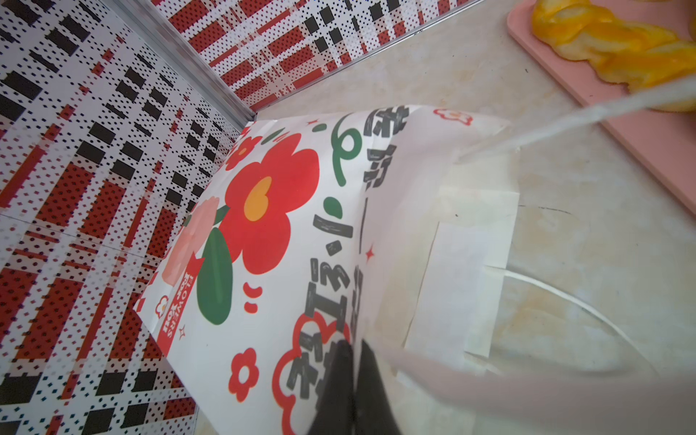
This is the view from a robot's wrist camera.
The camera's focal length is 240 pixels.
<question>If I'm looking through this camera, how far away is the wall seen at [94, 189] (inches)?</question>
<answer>11</answer>
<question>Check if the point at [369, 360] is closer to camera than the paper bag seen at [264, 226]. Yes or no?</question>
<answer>yes</answer>
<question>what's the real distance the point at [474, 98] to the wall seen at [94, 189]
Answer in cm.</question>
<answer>47</answer>
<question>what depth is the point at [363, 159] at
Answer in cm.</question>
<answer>14</answer>
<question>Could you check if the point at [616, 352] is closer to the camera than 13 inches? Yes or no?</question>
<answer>yes</answer>
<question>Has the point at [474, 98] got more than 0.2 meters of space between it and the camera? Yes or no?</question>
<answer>yes</answer>
